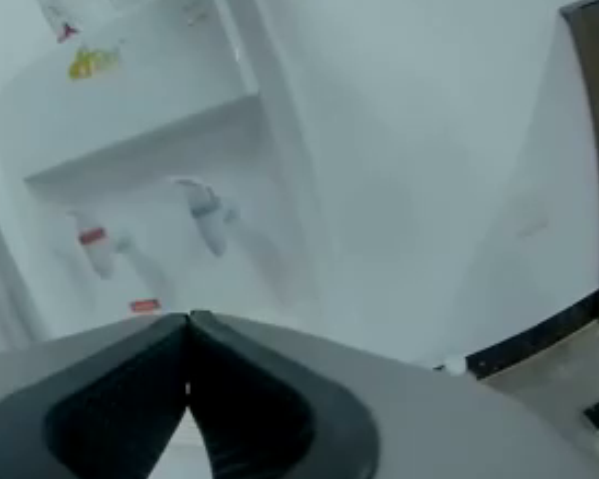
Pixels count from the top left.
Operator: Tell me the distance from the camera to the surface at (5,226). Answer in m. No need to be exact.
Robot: roughly 0.56 meters
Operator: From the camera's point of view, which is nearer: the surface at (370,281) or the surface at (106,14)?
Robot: the surface at (106,14)
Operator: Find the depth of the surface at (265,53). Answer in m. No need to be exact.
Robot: roughly 0.22 meters
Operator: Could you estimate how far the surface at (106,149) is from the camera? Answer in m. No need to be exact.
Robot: roughly 0.24 meters
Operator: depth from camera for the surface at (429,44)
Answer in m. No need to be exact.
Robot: roughly 0.53 meters
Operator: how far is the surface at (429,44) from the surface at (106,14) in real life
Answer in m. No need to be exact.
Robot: roughly 0.54 meters
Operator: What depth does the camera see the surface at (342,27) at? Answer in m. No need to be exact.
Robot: roughly 0.51 meters
